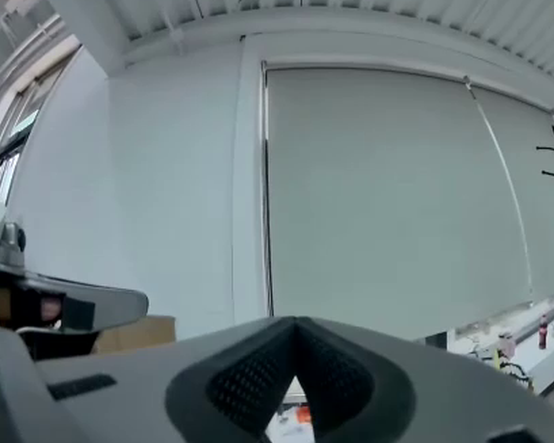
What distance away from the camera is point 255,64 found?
1.078 m

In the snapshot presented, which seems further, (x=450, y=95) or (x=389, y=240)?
(x=450, y=95)

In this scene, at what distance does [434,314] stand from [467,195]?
0.772 m

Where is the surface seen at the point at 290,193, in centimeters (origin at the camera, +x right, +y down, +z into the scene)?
(7.1, -15.0, 106.6)

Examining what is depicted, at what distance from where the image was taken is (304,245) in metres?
0.999

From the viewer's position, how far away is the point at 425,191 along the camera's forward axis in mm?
1006

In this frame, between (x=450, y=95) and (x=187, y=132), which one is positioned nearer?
(x=187, y=132)

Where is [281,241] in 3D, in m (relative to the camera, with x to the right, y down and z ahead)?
(0.020, 0.102, 1.014)

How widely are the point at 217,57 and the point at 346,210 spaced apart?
4.341 ft

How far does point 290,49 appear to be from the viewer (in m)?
1.189

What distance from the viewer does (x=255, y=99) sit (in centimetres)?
101.8

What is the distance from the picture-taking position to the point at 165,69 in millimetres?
1174

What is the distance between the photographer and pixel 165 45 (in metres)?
1.145

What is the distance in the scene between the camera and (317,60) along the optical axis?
48.44 inches

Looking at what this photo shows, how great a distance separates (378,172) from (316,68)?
36.29 inches

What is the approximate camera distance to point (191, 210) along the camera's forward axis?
90.5 centimetres

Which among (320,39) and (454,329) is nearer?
(454,329)

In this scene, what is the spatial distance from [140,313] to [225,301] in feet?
2.373

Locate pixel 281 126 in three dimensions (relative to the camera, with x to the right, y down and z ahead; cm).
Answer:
(1.9, -57.3, 116.6)

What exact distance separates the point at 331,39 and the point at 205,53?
0.906 m

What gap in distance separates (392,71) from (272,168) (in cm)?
127.2
